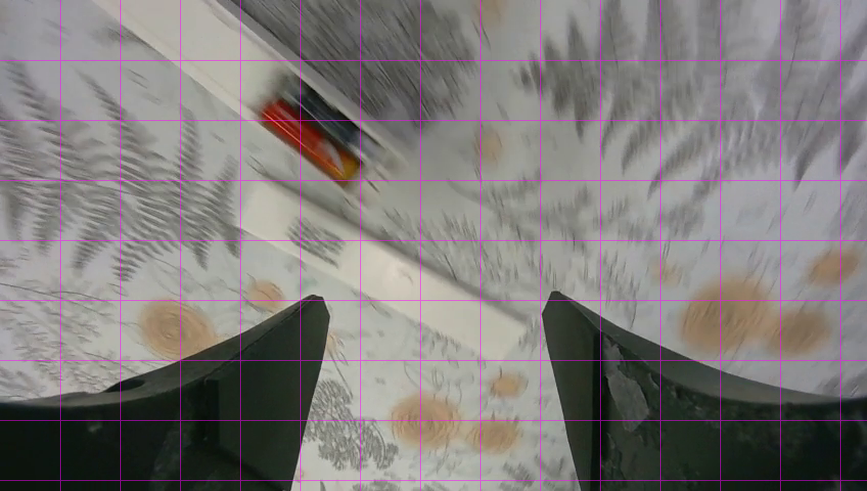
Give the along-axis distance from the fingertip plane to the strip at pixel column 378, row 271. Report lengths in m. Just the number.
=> 0.052
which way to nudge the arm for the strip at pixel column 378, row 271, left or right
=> left
